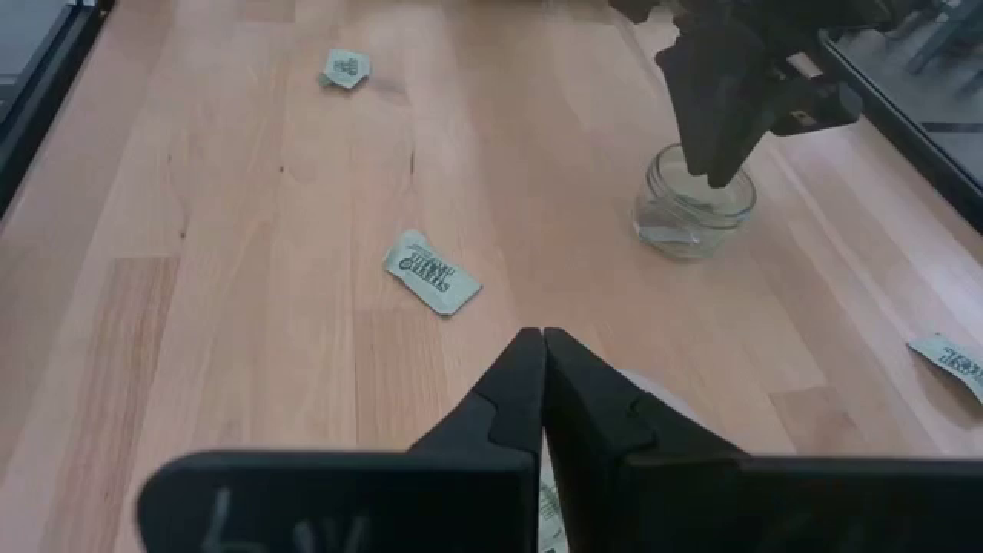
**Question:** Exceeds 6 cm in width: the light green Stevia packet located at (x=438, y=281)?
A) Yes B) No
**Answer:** B

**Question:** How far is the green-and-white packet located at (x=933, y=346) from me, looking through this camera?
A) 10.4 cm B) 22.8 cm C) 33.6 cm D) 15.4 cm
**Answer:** C

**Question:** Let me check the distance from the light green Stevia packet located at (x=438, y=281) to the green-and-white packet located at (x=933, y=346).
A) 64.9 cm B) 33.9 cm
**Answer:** B

